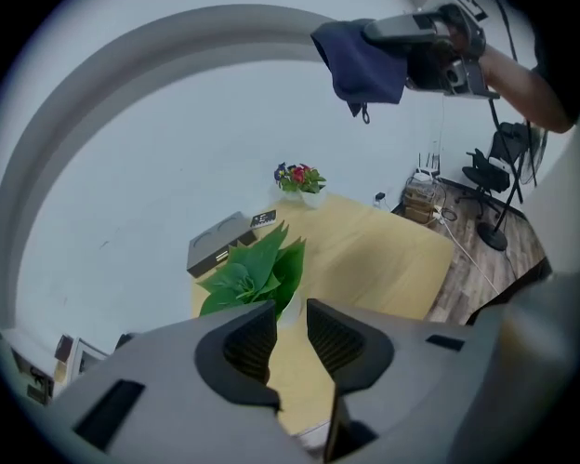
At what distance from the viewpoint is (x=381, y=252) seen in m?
0.29

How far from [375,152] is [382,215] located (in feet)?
2.40

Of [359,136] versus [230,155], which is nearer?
[230,155]

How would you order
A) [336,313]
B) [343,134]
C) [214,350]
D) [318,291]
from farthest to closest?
[343,134] > [318,291] > [336,313] > [214,350]

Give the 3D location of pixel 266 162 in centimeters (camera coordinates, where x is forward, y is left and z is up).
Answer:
(52.9, 9.6, 28.3)

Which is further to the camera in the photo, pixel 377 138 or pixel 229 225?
pixel 377 138

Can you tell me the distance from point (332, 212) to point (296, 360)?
410mm

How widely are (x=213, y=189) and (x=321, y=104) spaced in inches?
23.95

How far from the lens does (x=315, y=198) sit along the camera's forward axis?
0.46m

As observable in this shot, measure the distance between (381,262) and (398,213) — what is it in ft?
4.90

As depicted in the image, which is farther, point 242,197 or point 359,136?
point 359,136

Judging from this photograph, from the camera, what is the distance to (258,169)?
20.78 inches

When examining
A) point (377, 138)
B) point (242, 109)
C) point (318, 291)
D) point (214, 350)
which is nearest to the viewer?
point (214, 350)

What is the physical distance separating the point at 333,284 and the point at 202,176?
20.91 inches

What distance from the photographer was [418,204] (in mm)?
1121

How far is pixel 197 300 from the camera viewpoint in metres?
0.34

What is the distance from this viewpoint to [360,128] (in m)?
0.67

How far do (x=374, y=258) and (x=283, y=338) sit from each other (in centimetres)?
25.1

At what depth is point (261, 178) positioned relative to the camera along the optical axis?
0.55 metres

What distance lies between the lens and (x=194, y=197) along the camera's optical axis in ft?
1.47

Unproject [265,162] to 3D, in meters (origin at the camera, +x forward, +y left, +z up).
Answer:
(0.527, 0.099, 0.282)

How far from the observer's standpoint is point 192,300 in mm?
345

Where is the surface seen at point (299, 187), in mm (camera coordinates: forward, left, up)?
(462, -33, 152)
